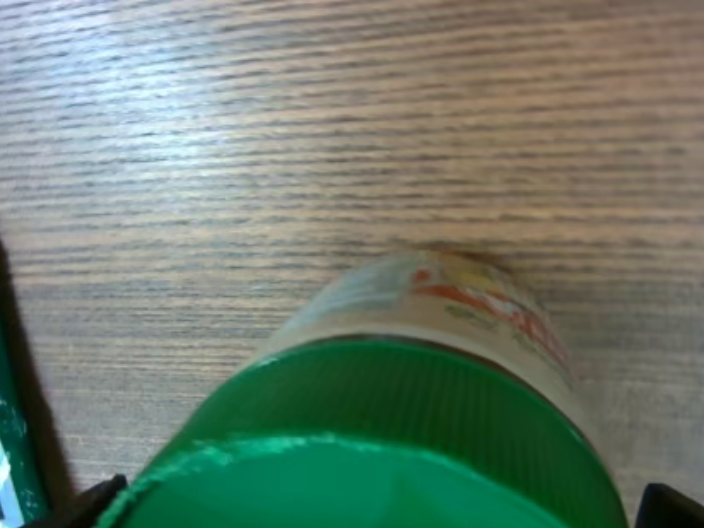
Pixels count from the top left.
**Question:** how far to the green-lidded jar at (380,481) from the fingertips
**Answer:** 0.047 m

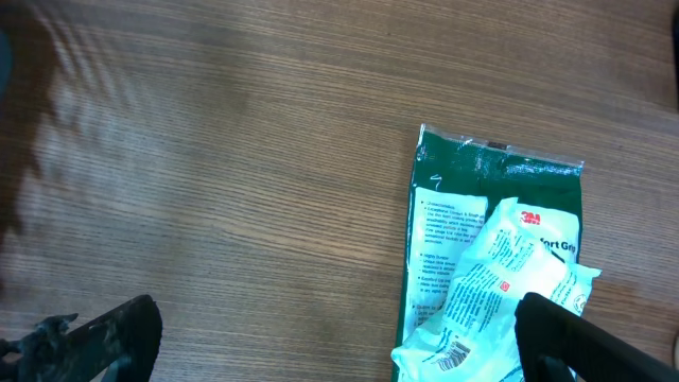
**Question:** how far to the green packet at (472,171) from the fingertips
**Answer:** 0.188 m

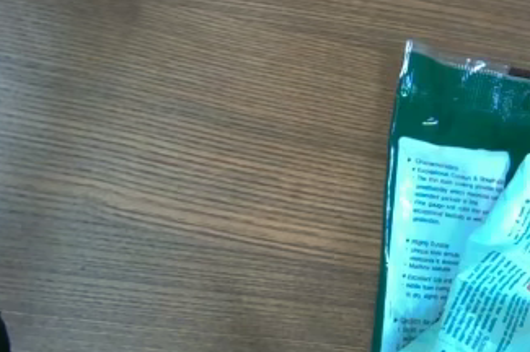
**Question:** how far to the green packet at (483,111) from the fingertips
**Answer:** 0.184 m

